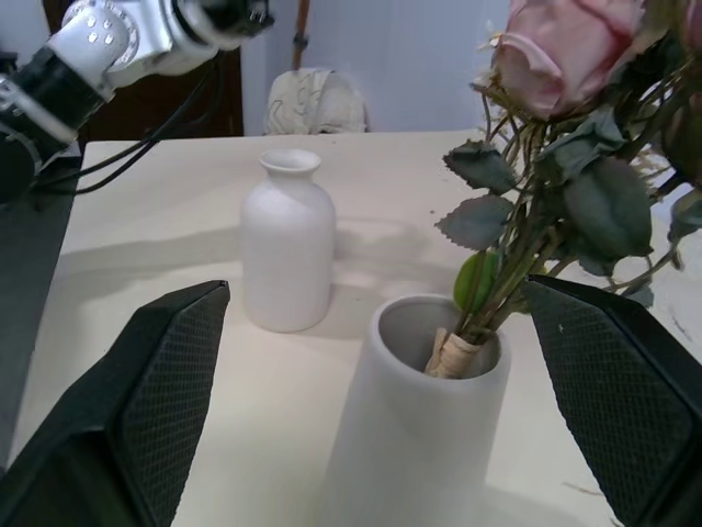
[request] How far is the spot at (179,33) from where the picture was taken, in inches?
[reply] 12.3 inches
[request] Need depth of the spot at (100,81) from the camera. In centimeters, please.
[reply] 31.9 centimeters
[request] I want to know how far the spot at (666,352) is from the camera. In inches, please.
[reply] 2.5 inches
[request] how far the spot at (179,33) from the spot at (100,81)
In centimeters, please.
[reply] 7.0 centimeters
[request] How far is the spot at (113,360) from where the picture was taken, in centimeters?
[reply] 6.4 centimeters
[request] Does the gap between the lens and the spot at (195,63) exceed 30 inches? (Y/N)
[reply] N
